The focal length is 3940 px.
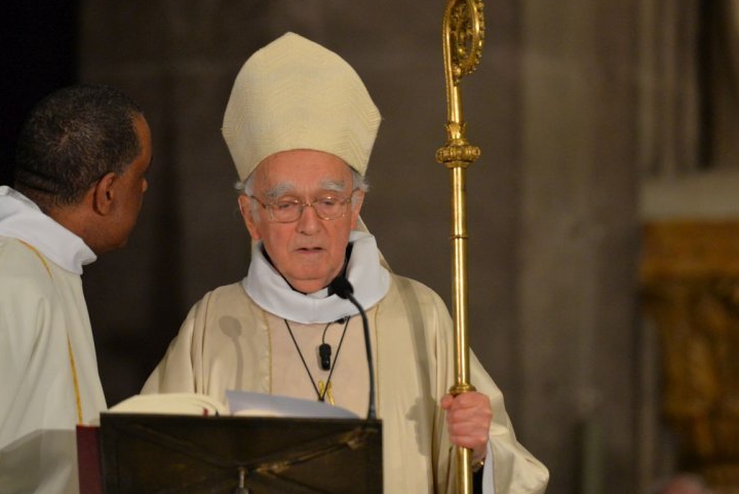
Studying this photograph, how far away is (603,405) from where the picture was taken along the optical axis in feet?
49.6

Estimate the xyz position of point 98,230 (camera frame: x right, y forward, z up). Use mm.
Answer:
(-646, 9394, 39)

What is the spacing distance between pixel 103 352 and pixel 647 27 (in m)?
2.63

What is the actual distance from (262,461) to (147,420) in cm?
26

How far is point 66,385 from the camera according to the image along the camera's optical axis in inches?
353

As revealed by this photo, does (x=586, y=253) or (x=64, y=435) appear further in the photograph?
(x=586, y=253)

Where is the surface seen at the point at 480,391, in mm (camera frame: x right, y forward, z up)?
(274, 9696, -356)

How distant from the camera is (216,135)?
14.9 meters

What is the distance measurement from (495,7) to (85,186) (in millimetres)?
5519

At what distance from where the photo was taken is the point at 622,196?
15533mm

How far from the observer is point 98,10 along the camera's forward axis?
600 inches

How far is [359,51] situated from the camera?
48.0 ft

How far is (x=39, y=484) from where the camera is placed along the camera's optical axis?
29.0 feet

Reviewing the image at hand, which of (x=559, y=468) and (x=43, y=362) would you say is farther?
(x=559, y=468)

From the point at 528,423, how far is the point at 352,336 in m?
4.59

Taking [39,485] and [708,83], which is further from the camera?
[708,83]

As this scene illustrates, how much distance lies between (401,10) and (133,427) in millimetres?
6973

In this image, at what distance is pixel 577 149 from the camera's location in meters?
15.2

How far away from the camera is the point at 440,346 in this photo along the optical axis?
394 inches

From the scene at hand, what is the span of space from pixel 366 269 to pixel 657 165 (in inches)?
239

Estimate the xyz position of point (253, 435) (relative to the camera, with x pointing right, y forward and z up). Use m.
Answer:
(-0.23, 7.87, -0.38)
